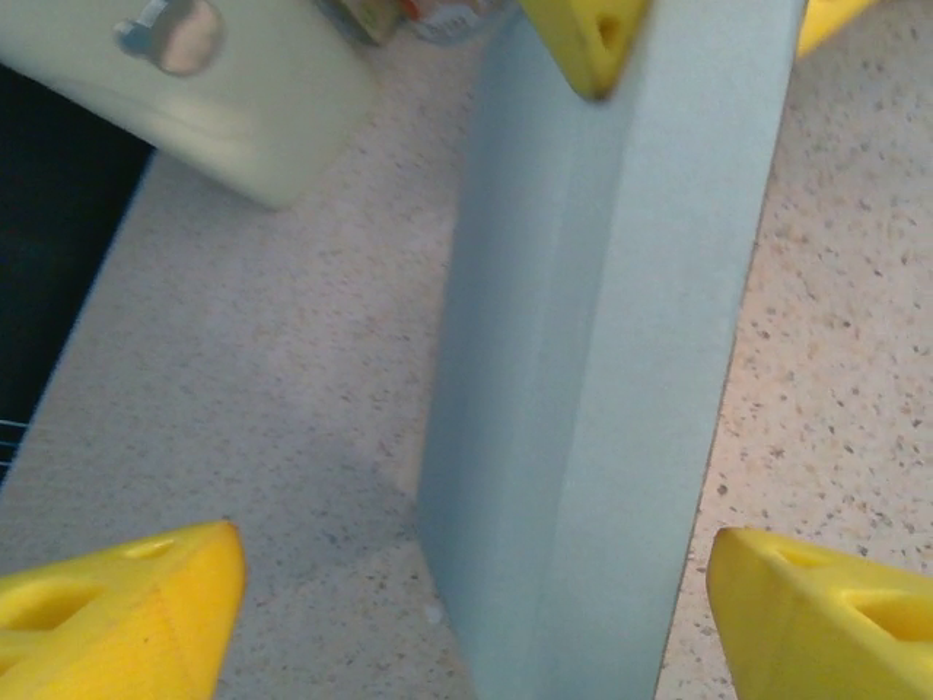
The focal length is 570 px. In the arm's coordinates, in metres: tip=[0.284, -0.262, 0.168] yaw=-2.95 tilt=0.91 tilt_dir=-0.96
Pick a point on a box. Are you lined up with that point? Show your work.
Box: pixel (596, 365)
Spot straight below the gripper: (541, 556)
Offset right in the image ≈ 0.018 m
Offset up in the image ≈ 0.035 m
Image right, in the arm's axes = (cos(yaw), sin(yaw)) = (cos(-2.95), sin(-2.95)) = (-0.982, -0.190)
Image up, in the arm's axes = (-sin(yaw), cos(yaw)) = (0.190, -0.982)
Move = offset right × image right + offset up × image up = 0.018 × (-0.982, -0.190) + 0.035 × (0.190, -0.982) = (-0.011, -0.038) m
New position = tip + move = (0.284, -0.262) + (-0.011, -0.038) = (0.273, -0.300) m
Length of the move = √((-0.011)² + (-0.038)²) = 0.040 m
Lined up (within 0.02 m)? 0.040 ≥ 0.02, so no
